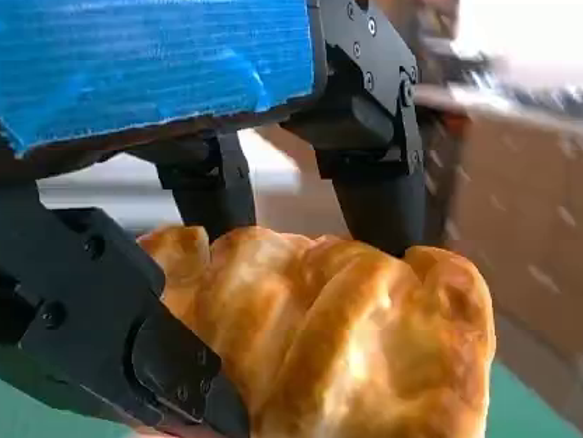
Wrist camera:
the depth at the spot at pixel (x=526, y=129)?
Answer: About 2.12 metres.
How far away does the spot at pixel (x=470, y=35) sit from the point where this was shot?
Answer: About 2.94 metres.
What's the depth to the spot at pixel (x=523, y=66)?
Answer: About 2.59 metres.
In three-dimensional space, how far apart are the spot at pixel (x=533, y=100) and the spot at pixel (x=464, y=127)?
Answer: About 0.33 metres.
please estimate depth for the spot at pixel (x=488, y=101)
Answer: About 2.43 metres.
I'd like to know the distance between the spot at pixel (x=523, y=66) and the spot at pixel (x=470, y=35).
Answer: About 0.46 metres.
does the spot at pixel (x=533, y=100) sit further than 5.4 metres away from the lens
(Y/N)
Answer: N.
